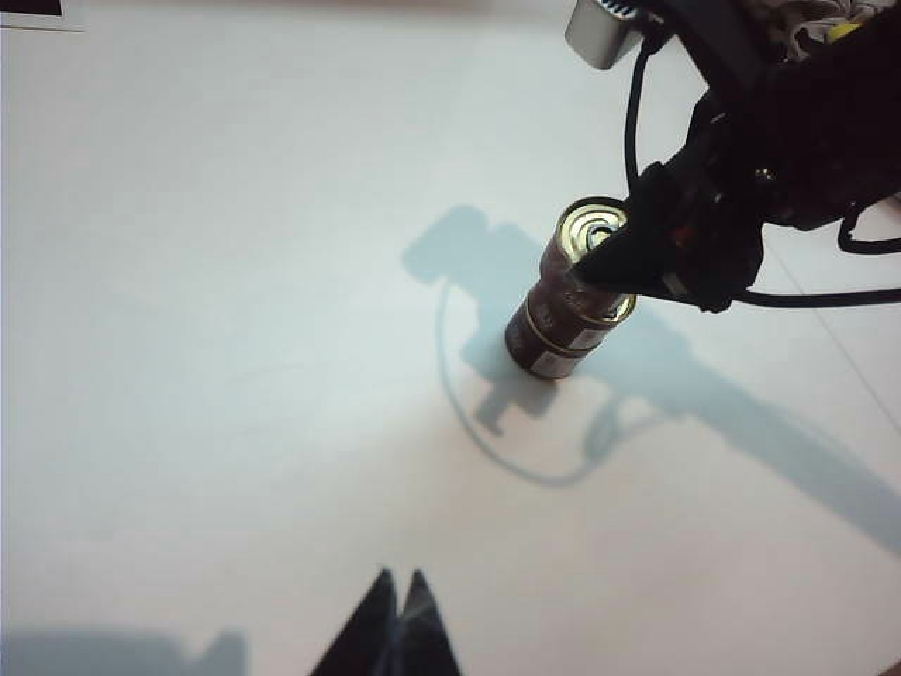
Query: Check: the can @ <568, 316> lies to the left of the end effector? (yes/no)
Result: No.
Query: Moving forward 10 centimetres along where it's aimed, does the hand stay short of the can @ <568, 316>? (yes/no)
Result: Yes.
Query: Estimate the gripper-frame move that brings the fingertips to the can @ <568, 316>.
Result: 6.5 centimetres right; 8.0 centimetres down; 25.1 centimetres forward.
